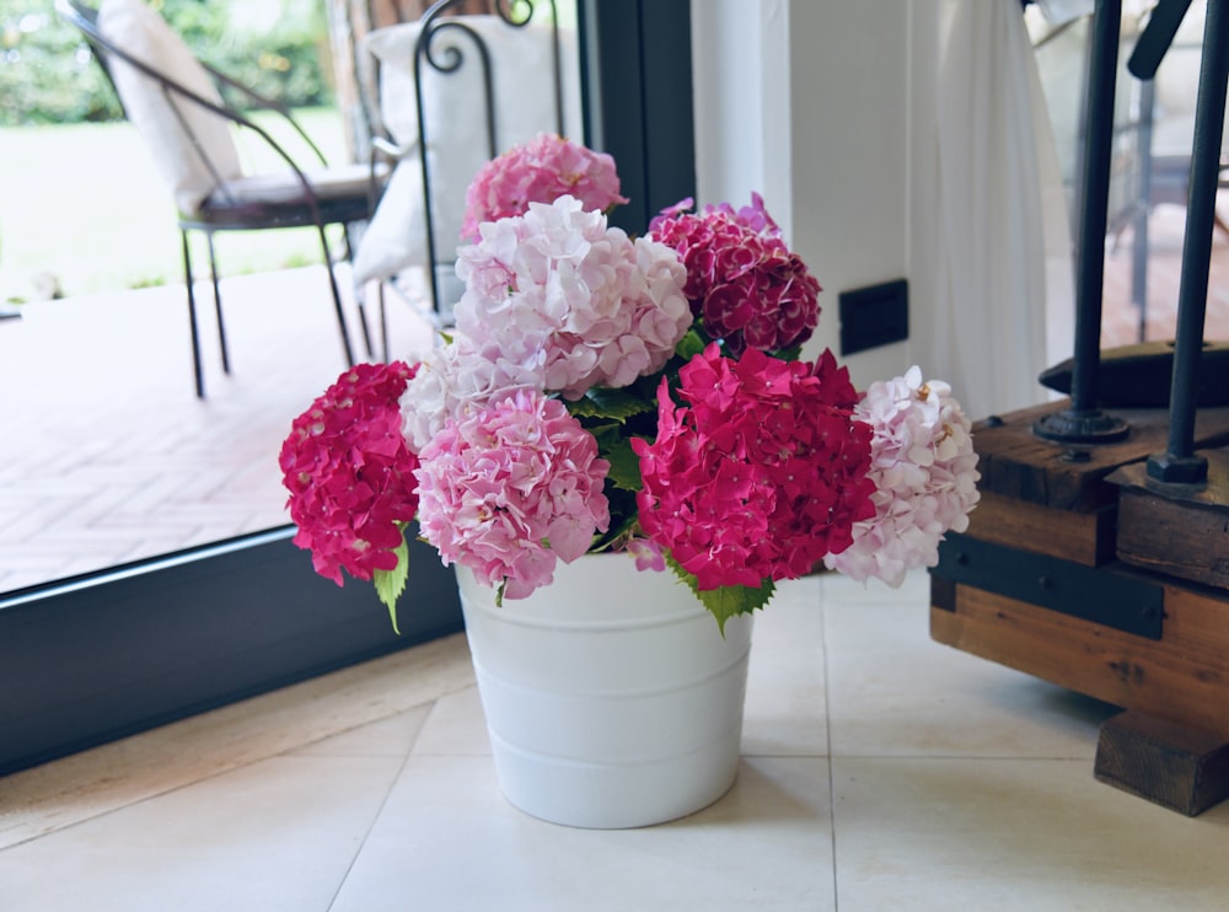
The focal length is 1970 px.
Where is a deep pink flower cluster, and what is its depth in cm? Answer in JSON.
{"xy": [755, 468], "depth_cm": 156.1}
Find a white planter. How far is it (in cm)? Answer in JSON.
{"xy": [607, 695], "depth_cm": 178.5}
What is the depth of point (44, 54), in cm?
208.0
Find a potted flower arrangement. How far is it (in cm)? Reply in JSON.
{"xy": [624, 416], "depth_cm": 169.4}
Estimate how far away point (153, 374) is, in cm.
223.8
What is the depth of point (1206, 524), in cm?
181.2
